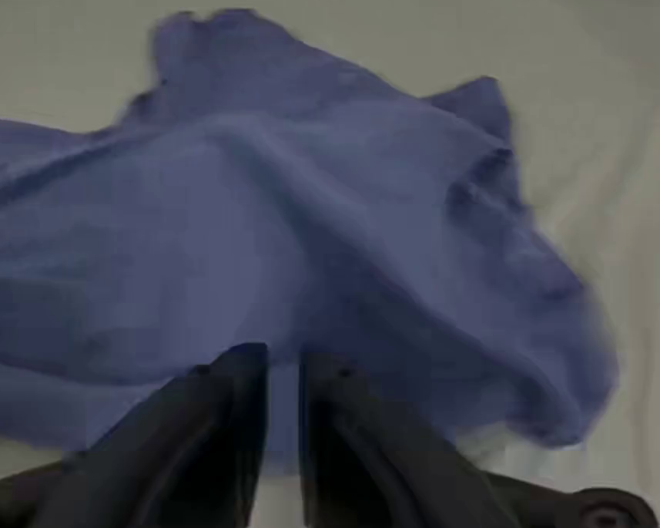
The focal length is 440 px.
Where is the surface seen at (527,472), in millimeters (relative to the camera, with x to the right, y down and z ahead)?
(99, 109, 197)

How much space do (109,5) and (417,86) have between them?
0.479 m

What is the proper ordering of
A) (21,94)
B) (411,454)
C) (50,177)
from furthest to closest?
(21,94) > (50,177) > (411,454)

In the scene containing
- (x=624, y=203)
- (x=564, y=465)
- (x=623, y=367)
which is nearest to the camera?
(x=564, y=465)

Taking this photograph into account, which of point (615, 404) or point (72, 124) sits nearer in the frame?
point (615, 404)

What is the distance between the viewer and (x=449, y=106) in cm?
33.1

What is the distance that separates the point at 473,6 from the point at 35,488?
577mm

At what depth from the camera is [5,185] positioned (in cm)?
24.7

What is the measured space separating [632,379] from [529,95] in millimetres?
257

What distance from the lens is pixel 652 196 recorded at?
0.287 meters

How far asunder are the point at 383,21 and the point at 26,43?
48.3cm

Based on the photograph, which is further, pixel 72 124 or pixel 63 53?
pixel 63 53

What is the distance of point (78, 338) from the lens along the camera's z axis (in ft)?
0.710

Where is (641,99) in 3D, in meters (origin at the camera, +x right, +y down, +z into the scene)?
(0.316, -0.140, 0.347)

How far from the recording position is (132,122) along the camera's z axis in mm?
316

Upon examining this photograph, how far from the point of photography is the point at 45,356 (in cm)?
20.9

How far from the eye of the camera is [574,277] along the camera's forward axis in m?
0.240

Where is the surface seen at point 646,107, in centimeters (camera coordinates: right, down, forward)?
(31.6, -12.9, 34.1)

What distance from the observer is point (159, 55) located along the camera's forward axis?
38.3 cm

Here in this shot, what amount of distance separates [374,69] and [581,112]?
198 mm

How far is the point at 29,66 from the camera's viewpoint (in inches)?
15.93

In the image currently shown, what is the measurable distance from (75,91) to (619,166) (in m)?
0.511

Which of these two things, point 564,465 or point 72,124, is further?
point 72,124
